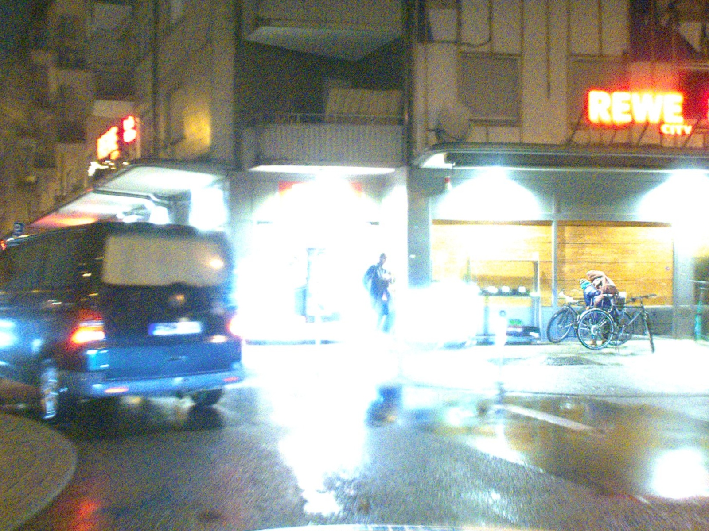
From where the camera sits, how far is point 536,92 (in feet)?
49.4

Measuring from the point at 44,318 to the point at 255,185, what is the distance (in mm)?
8761

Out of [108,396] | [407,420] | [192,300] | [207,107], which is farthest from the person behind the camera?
[207,107]

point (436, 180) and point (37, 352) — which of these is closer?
point (37, 352)

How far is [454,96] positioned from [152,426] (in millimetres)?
10249

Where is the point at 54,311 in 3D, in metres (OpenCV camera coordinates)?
(-3.03, 0.44, 7.30)

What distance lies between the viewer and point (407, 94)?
14873 mm

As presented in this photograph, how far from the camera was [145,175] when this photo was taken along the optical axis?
52.6 ft

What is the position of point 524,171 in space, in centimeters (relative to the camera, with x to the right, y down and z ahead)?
(358, -188, 1495)

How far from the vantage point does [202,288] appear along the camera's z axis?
7.11m

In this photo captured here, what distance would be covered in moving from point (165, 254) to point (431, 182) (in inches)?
335

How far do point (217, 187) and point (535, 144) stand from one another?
699 cm

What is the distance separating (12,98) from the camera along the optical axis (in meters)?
58.3

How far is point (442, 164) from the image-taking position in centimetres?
1448

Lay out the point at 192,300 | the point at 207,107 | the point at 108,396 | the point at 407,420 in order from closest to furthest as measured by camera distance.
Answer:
the point at 108,396
the point at 192,300
the point at 407,420
the point at 207,107

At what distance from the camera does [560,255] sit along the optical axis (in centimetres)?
1501

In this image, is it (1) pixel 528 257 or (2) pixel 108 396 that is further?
(1) pixel 528 257

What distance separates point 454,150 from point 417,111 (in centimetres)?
214

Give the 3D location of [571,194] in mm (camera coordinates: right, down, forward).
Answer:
(4582, -1437, 15005)

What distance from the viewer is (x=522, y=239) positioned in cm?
1491

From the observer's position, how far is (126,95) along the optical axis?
77.2 ft

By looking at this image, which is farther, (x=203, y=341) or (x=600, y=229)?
(x=600, y=229)

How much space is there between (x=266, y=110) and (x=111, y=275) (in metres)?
9.79
